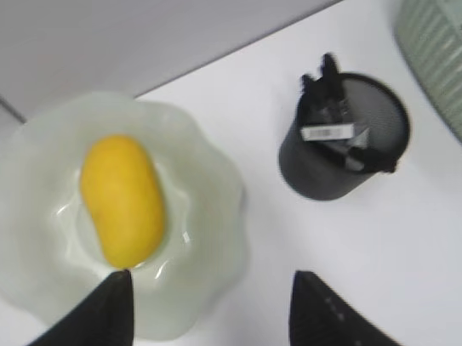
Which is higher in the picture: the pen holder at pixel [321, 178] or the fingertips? the pen holder at pixel [321, 178]
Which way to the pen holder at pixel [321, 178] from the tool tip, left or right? right
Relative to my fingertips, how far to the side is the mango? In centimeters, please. left 6.9
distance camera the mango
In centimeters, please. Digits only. 33.8
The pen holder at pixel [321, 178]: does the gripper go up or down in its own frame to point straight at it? down
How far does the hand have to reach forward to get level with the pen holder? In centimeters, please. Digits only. 21.5
